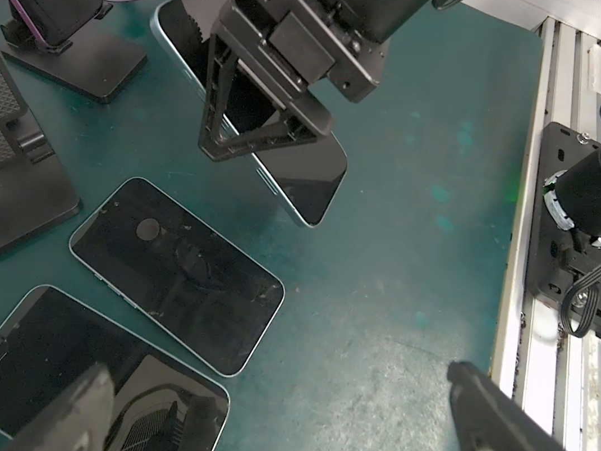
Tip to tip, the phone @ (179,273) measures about 150 millimetres.
